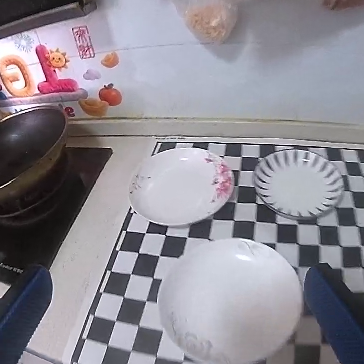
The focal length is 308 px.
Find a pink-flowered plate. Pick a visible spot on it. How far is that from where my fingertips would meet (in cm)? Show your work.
Where the fingertips would meet: pixel (174, 252), depth ≈ 13.1 cm
Pink-flowered plate: pixel (181, 185), depth ≈ 66.9 cm
Ahead = object depth − fingertip depth = 66.9 − 13.1 = 53.8 cm
Right of the fingertips ≈ 1.4 cm
Down from the fingertips ≈ -0.6 cm
Straight-line distance = √(ahead² + right² + down²) = √(53.8² + 1.4² + (-0.6)²) = 53.8 cm
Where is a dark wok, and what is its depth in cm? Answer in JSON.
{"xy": [10, 155], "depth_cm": 69.1}
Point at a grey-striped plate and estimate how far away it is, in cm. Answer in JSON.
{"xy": [299, 184], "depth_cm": 61.4}
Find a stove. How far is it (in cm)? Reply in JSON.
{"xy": [10, 215], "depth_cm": 59.0}
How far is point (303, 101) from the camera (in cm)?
63.1
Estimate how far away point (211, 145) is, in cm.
73.4
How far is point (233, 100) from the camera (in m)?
0.677
